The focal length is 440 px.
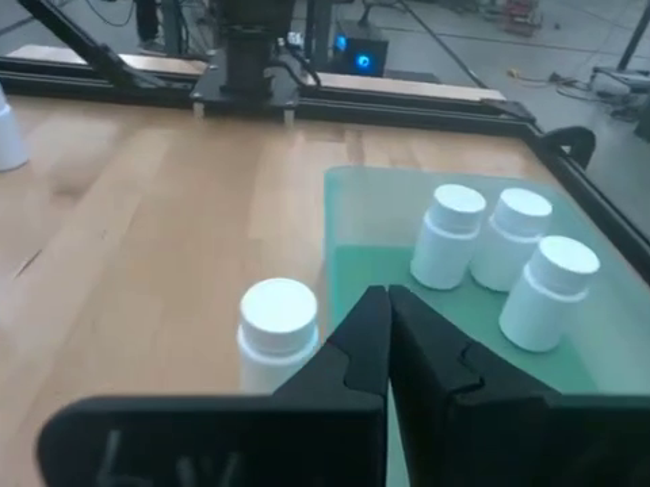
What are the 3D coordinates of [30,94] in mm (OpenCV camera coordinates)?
(-335, -170, 510)

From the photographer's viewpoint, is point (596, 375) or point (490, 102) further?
point (490, 102)

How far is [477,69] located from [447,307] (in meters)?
3.670

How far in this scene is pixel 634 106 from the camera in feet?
10.685

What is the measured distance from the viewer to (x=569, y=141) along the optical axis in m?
0.514

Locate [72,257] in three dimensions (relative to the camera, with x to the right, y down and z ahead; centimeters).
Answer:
(-17.6, 1.0, 31.4)

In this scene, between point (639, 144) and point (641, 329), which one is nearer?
point (641, 329)

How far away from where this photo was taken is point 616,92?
338.1 centimetres

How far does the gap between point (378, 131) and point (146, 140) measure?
0.855 ft

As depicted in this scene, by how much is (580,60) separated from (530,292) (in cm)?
451.9

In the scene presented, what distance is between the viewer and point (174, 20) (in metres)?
1.595

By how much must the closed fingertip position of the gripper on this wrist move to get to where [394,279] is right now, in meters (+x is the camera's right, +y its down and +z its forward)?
(0.037, 0.008, 0.218)

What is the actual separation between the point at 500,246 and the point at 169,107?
411 millimetres

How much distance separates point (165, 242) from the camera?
335 mm

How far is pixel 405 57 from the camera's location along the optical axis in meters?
3.525

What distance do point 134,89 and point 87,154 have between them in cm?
13.0

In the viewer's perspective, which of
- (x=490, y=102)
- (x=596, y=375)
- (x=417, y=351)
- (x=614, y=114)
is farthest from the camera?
(x=614, y=114)

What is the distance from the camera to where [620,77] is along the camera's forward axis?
3430 millimetres

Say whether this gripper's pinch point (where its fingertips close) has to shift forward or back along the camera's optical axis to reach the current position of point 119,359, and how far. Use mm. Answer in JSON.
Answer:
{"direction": "forward", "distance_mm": 143}

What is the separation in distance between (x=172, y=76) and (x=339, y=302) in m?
0.405

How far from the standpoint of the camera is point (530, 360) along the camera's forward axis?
0.277 meters

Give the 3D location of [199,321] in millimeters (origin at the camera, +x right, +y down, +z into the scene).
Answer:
(-78, 49, 279)

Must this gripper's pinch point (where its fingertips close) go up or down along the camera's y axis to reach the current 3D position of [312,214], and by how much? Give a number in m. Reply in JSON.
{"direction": "up", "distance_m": 0.044}

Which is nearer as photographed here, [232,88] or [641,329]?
[641,329]

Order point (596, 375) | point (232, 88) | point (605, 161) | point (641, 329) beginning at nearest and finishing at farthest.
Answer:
point (596, 375), point (641, 329), point (232, 88), point (605, 161)

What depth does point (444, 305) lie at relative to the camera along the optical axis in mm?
309

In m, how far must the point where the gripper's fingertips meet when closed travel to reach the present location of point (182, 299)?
0.214
